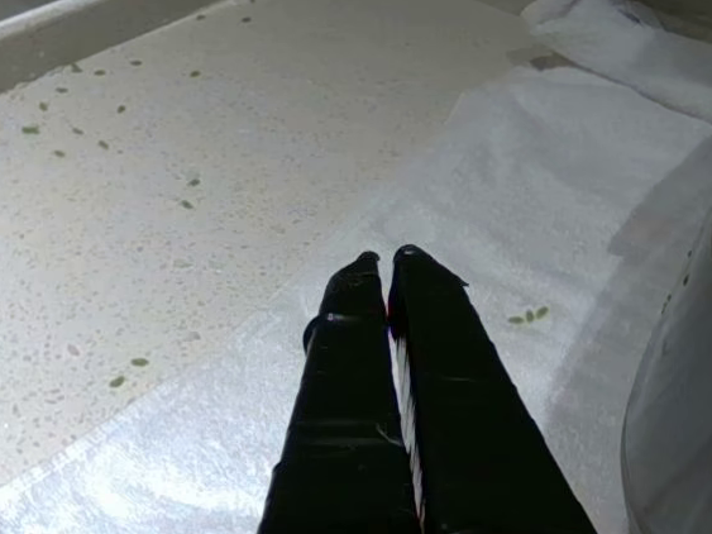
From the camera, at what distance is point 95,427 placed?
37.8cm

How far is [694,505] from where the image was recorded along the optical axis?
0.850ft

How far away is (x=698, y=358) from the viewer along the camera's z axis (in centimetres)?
25.5

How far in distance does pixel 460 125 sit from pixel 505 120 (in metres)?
0.03

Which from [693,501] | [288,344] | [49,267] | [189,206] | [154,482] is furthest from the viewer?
[189,206]

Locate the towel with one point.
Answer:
(404, 237)

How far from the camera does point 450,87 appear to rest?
0.63 m

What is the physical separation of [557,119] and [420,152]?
10.0cm

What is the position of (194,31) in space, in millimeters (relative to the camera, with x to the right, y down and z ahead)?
(-134, -192, 684)

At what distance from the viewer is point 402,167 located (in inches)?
21.45

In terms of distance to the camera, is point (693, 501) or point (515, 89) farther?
point (515, 89)

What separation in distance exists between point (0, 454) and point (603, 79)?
474mm

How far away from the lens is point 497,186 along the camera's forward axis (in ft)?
1.73

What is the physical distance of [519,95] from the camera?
59.9cm

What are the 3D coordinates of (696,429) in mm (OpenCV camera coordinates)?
(105, 51, 256)

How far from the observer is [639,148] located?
1.812ft

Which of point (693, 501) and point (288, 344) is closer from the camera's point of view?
point (693, 501)

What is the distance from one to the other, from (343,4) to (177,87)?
19.3 centimetres
